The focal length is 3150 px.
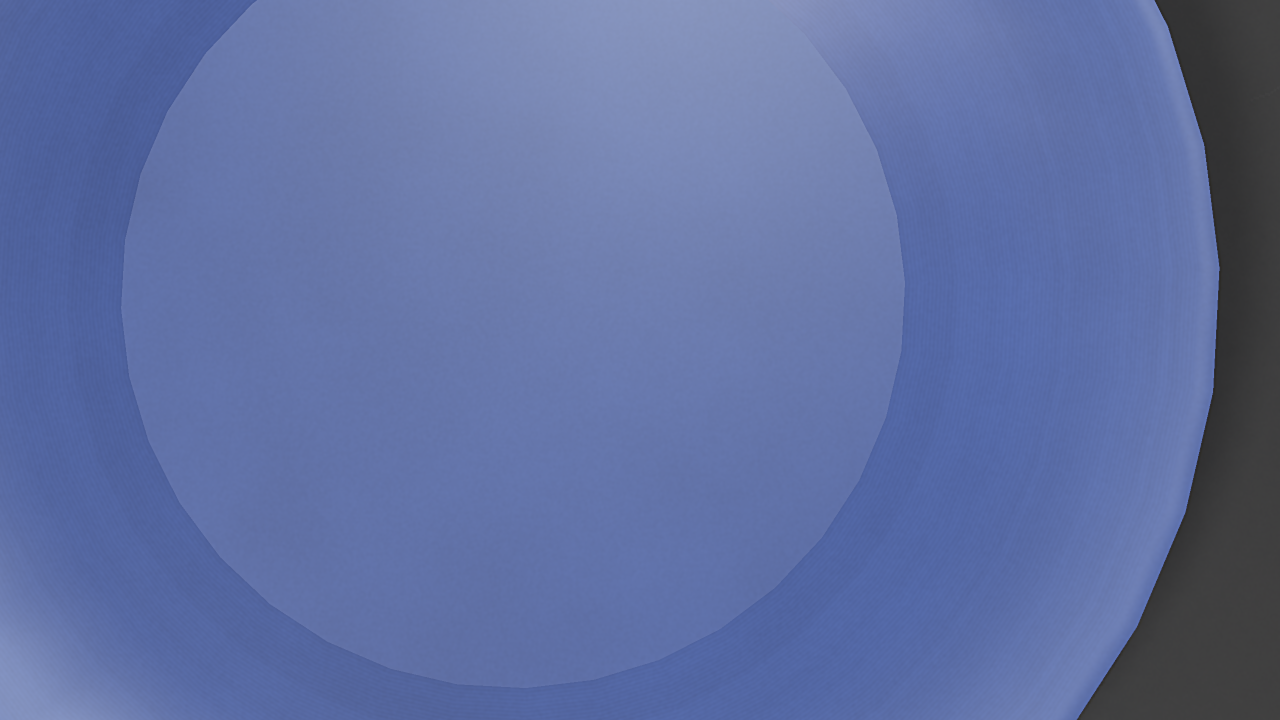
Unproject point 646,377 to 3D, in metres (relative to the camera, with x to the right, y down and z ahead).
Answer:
(0.001, 0.003, 0.469)

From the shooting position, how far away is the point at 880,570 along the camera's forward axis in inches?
18.28

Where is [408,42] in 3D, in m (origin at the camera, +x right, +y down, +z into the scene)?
(-0.034, -0.047, 0.469)

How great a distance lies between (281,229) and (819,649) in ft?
0.332

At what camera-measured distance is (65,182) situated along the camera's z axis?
1.526 ft

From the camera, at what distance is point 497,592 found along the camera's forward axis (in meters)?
0.468

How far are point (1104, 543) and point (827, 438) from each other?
44 millimetres

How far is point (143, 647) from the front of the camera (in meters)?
0.461

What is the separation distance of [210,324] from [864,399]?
9.8 centimetres

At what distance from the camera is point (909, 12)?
464 millimetres

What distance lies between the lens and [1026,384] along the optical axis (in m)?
0.461

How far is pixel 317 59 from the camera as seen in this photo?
46.9cm

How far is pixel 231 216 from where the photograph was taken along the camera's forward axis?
1.538ft

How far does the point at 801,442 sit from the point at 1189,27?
0.281 feet

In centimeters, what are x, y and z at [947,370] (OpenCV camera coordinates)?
(4.5, 0.2, 46.6)

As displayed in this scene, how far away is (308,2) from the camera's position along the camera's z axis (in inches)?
18.48

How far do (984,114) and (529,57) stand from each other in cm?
6.8

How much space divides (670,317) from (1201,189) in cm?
8.0
